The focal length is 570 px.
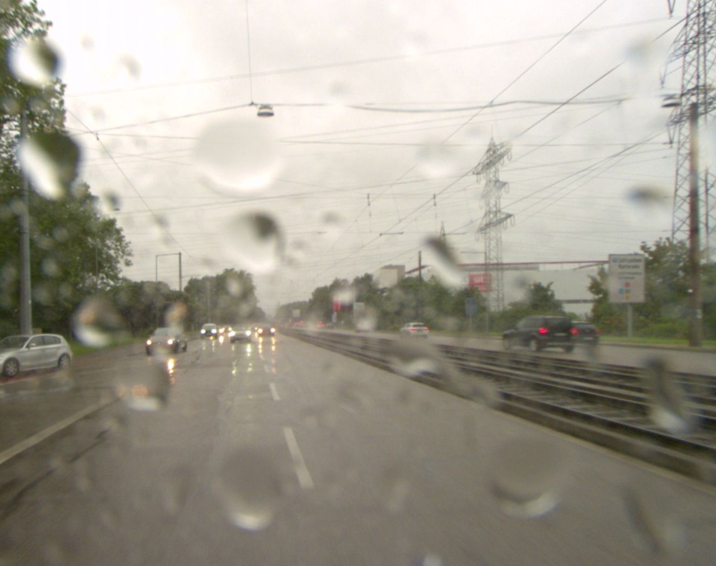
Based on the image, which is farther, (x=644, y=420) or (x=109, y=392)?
(x=109, y=392)

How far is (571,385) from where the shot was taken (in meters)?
15.1

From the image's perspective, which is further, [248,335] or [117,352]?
[248,335]

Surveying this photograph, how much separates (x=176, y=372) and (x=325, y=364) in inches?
209

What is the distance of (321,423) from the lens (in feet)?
29.7

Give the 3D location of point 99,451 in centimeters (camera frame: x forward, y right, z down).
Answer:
(697, -351, 226)

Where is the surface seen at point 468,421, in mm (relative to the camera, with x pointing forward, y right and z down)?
(9115, 1609, 2184)

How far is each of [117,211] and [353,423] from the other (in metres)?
29.4

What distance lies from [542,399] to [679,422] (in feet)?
11.5

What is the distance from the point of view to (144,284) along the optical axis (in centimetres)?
4939

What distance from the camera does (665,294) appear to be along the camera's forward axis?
2040 inches

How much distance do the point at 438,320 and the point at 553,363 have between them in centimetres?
5811

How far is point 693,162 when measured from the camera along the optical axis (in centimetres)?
3110

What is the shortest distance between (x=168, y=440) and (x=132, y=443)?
0.52m

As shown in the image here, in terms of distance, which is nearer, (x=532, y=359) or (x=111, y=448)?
(x=111, y=448)

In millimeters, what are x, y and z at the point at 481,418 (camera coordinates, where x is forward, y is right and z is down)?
(9415, 1856, 2206)

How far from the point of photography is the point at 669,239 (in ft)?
185

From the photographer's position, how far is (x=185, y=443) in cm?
739

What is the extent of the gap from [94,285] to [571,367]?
34808 millimetres

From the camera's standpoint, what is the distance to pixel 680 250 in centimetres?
5537

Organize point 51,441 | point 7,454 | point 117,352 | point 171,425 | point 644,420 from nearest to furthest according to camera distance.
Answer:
point 7,454 → point 51,441 → point 171,425 → point 644,420 → point 117,352

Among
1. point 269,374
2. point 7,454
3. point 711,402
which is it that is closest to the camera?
point 7,454

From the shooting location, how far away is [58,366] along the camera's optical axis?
18.9 metres
